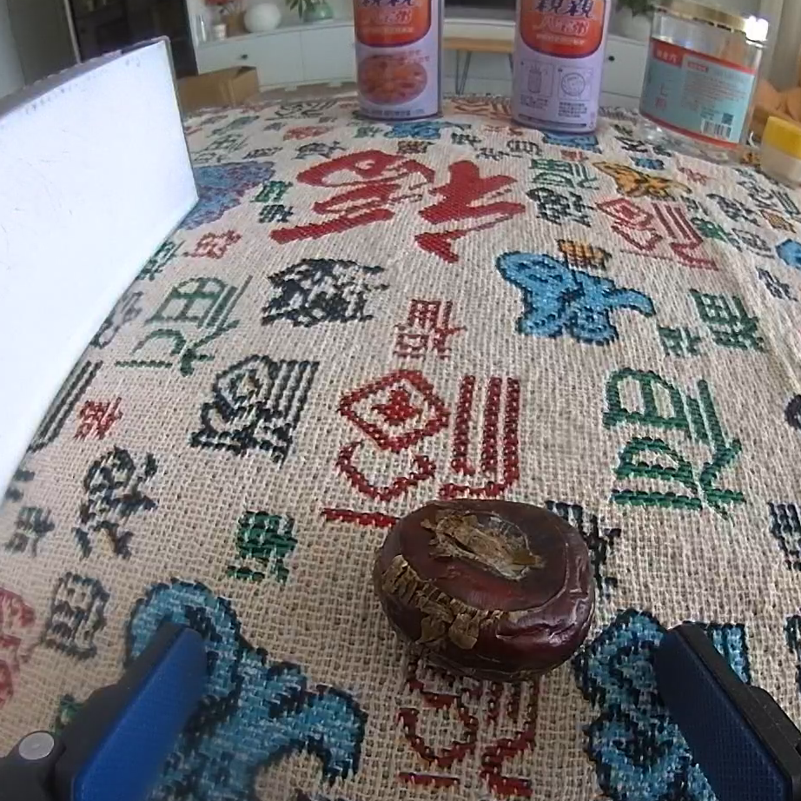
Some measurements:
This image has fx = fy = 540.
Give me the width of the wrinkled dark brown fruit, please. Roughly is fine.

approx. 4 centimeters

how far between the wrinkled dark brown fruit at x=483, y=589 and the patterned tablecloth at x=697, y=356
Roughly is fine.

approx. 13 centimeters

Can you tell how far the wrinkled dark brown fruit is from the camera? Roughly is fine.

approx. 9 centimeters

